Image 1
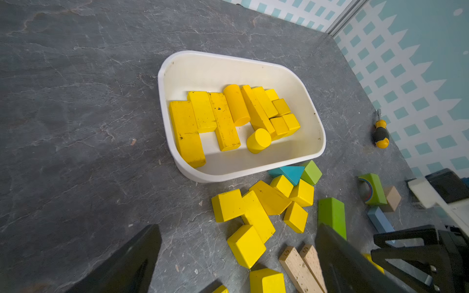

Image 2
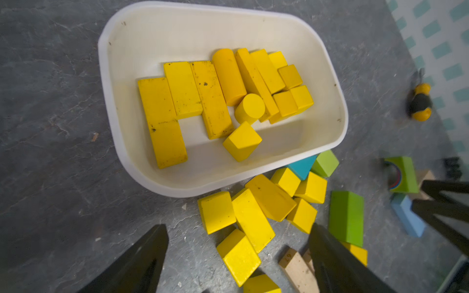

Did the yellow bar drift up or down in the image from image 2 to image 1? Up
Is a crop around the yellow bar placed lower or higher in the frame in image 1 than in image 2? Higher
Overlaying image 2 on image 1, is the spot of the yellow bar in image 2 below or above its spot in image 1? Below
